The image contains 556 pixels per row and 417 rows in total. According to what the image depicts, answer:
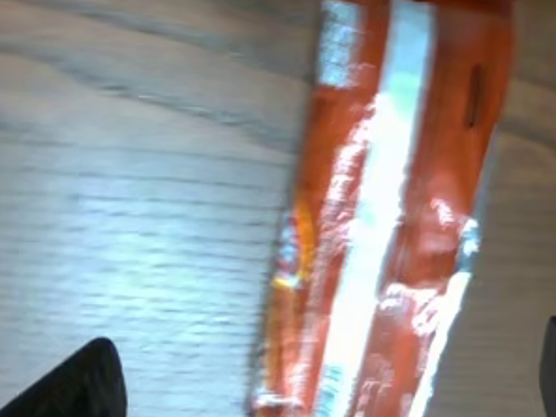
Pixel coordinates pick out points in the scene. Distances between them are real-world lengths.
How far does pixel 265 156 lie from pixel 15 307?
8.6cm

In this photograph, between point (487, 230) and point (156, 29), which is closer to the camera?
point (156, 29)

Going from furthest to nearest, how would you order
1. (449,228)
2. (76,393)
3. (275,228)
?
(275,228)
(449,228)
(76,393)

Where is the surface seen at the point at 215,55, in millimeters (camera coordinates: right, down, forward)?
(-16, -39, 154)

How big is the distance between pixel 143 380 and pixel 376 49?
12.6 centimetres

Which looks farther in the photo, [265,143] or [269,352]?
[269,352]

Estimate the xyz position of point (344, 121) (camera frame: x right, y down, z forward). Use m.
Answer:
(0.015, -0.020, 0.138)

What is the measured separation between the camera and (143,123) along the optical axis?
0.161 metres

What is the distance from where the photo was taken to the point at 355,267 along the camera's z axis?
15.2 cm

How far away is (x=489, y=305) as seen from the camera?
0.621 feet

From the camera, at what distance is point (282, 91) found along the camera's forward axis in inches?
6.22

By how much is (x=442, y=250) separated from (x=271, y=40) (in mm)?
68

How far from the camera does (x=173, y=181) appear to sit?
0.168 meters

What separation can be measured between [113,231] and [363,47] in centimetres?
8.8

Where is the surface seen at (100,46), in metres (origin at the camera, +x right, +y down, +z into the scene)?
(-0.044, -0.041, 0.152)

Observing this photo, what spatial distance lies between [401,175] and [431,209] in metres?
0.012

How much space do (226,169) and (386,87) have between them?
0.175 feet

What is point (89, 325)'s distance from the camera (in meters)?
0.188

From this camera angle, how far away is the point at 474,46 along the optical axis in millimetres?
134

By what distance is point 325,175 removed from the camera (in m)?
0.145

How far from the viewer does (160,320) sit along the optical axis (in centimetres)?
18.7

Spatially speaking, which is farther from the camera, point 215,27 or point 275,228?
point 275,228

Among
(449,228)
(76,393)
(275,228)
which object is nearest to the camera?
(76,393)
